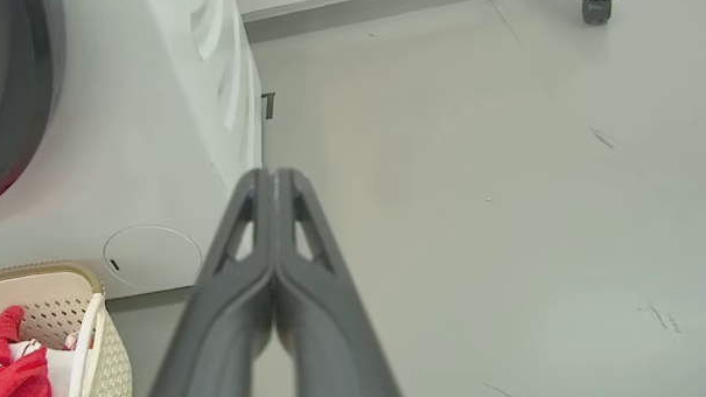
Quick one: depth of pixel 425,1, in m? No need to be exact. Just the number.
1.22
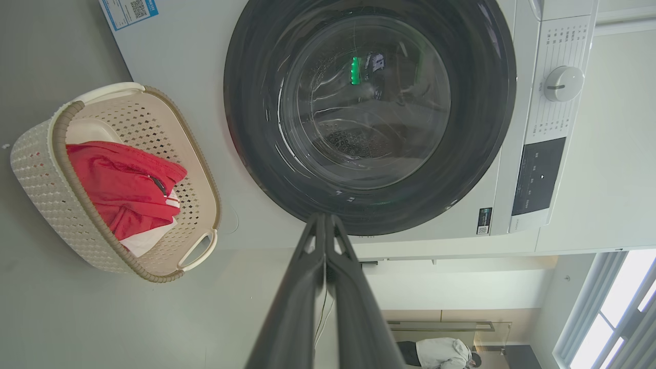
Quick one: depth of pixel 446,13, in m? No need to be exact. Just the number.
0.34
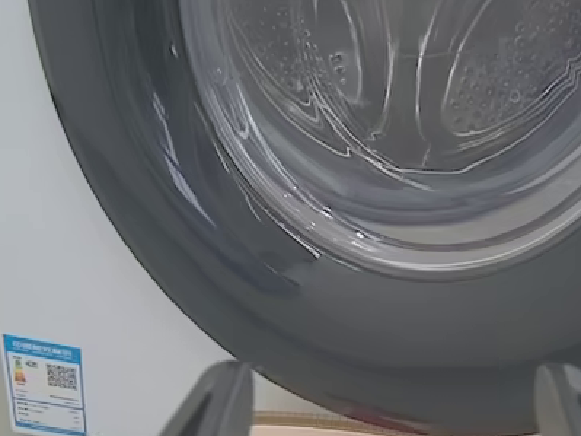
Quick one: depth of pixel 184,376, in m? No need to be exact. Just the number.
0.58
